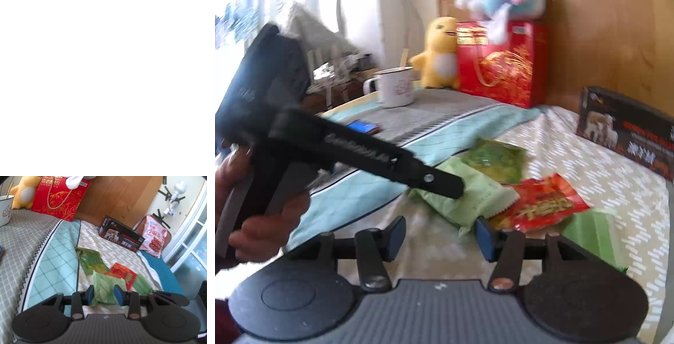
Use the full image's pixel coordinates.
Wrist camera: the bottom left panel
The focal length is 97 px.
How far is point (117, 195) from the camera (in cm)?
39.7
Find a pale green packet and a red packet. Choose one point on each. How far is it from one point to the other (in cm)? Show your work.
Pale green packet: pixel (107, 289), depth ≈ 14.7 cm
Red packet: pixel (123, 275), depth ≈ 22.7 cm
Gap in the image plane ≈ 4.1 cm
Depth gap = 22.7 − 14.7 = 8.0 cm
Total distance = √(gap in the image plane² + depth gap²) = √(4.1² + 8.0²) = 9.0 cm
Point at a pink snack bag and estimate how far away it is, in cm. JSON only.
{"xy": [154, 238], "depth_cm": 50.8}
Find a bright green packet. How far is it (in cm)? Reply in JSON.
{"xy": [141, 286], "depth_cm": 23.2}
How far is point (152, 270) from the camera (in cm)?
37.7
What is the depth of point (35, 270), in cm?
12.9
